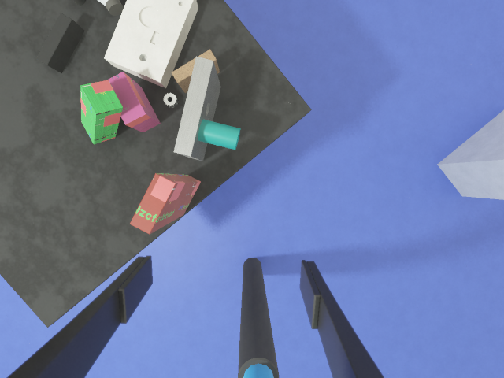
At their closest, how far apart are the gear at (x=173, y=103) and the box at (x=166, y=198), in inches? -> around 5.7 in
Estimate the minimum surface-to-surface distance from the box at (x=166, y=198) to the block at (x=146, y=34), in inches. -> around 7.4 in
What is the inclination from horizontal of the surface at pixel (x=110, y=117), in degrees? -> around 90 degrees
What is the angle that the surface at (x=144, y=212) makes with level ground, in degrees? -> around 0 degrees
